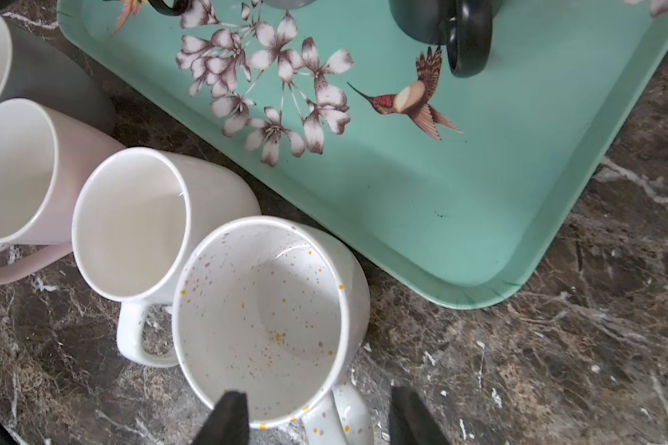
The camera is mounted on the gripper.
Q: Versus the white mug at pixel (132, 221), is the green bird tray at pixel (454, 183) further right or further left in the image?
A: right
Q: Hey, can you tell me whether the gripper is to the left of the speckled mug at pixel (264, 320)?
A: no
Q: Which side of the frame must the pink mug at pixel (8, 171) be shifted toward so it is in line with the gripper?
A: right
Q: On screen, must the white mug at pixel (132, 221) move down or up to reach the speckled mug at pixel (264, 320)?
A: down
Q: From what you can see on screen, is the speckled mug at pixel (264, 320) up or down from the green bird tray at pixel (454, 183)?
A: down
